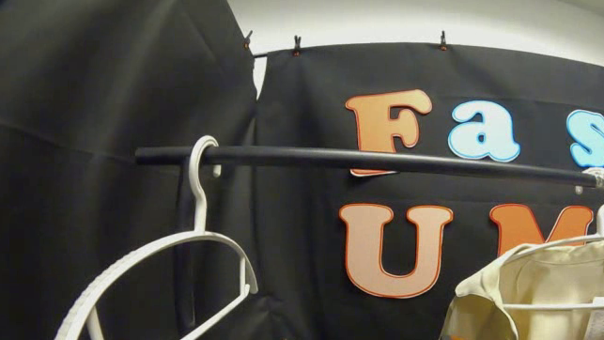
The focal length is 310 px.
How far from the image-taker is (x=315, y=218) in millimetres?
931

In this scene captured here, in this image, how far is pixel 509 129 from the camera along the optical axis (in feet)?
2.548

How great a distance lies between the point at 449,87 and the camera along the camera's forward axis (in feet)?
2.958

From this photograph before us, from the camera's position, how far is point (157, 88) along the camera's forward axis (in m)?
0.579

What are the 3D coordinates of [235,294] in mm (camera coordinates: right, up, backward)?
(-208, -393, -784)

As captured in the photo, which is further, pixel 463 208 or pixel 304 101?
pixel 304 101

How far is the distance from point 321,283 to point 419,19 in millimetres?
1240

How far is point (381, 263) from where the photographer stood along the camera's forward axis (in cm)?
81.9

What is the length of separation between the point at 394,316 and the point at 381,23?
1276 millimetres

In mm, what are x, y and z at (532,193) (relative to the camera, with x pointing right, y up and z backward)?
(656, -63, -679)

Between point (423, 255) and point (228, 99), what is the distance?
791 mm

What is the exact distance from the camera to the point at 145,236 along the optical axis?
1.730 feet

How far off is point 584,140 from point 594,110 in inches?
6.93

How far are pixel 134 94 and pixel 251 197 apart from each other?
52.5 centimetres

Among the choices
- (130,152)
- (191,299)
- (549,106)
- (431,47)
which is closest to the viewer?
(191,299)

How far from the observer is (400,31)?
1080 mm

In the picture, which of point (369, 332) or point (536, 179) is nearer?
point (536, 179)

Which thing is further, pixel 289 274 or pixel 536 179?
pixel 289 274

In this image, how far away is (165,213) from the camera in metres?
0.600

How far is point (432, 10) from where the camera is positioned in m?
1.067

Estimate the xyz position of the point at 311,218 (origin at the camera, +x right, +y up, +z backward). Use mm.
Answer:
(27, -172, -937)

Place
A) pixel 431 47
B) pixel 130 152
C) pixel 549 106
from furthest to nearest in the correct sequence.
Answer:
pixel 431 47 → pixel 549 106 → pixel 130 152

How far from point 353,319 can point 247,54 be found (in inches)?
43.35
